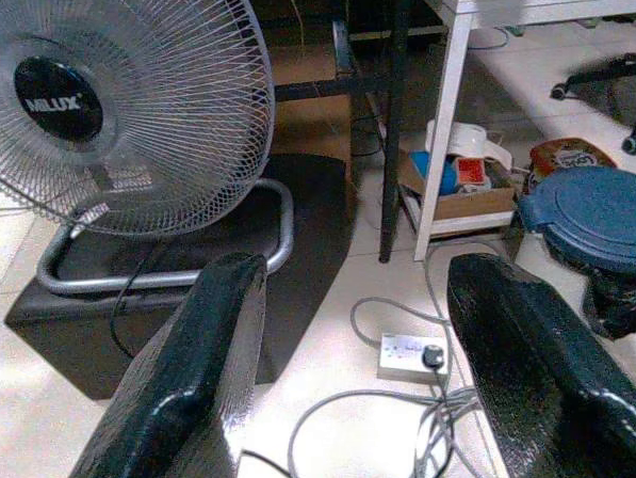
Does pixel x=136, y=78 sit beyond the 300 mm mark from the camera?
yes
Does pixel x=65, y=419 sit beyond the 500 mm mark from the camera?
yes
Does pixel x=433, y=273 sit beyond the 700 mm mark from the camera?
yes
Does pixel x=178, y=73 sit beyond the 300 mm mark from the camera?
yes
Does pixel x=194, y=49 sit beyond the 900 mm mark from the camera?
no
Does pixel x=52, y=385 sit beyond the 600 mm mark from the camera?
yes
